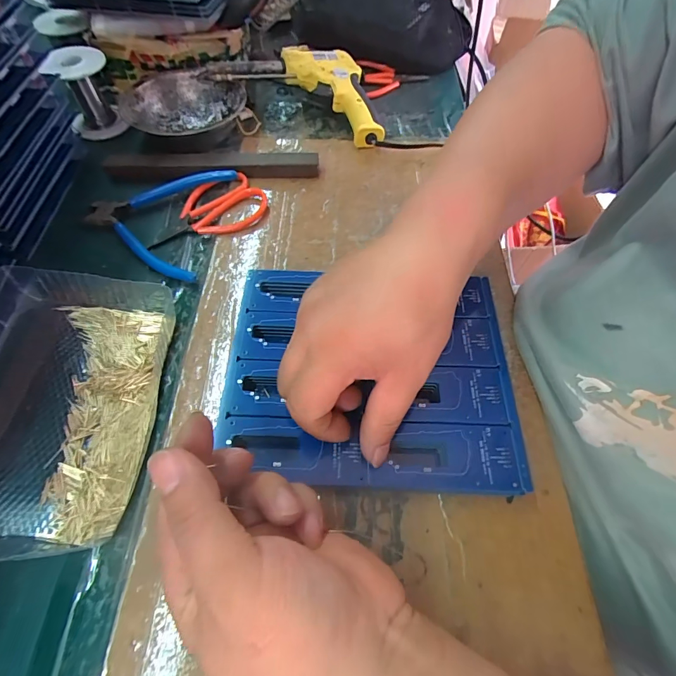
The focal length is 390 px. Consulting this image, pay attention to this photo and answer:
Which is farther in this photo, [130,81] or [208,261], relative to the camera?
[130,81]

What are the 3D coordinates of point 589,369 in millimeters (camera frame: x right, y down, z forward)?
(158, 20, 242)

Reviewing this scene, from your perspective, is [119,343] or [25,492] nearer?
[25,492]

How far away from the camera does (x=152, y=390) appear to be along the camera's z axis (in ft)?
0.896

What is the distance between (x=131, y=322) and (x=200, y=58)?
328 millimetres

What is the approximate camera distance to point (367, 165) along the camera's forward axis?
407 mm

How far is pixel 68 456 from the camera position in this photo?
0.246m

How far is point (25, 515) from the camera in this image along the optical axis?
22.7 cm

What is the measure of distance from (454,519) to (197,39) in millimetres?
526

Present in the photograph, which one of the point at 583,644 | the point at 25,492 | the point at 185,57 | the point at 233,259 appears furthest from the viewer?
the point at 185,57

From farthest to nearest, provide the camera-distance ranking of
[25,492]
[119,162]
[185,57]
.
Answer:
[185,57] → [119,162] → [25,492]

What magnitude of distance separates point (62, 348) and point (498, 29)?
2.080m

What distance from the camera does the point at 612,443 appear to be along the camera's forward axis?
0.203 m

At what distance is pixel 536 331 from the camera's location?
294mm

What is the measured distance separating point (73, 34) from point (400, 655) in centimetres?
62.0

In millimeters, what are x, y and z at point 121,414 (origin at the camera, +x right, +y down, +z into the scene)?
(-147, 52, 261)

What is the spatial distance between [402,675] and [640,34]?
1.117 feet

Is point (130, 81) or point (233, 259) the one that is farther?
point (130, 81)

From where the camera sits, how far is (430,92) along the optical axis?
0.489m

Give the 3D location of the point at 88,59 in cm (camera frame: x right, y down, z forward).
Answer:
(-25.3, -28.2, 39.0)

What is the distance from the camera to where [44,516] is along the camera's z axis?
0.228 metres

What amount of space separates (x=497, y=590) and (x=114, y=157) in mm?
488

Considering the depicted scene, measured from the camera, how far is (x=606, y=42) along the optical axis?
23.2 cm
